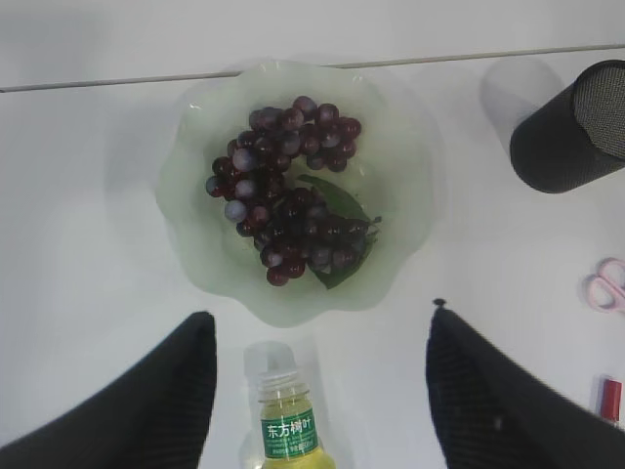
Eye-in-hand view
If this photo were printed as a transparency, would the pen holder at pixel (570, 132) appear on the left or right when viewed face-down?
left

Rotate the picture 90 degrees clockwise: which edge, top or bottom, is the plate at pixel (194, 254) now closer to?
top

